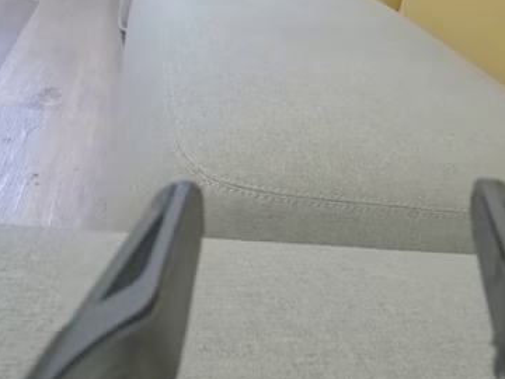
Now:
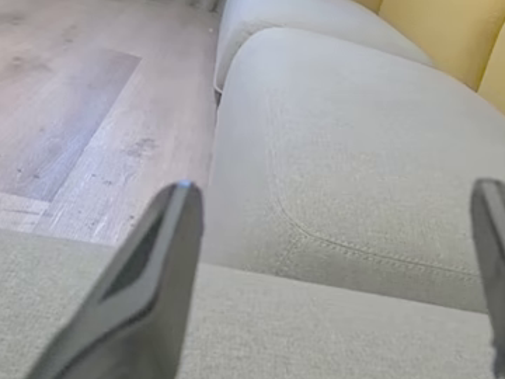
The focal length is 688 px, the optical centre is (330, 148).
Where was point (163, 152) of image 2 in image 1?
[68, 101]
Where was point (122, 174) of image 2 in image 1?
[23, 129]
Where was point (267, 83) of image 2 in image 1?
[167, 15]
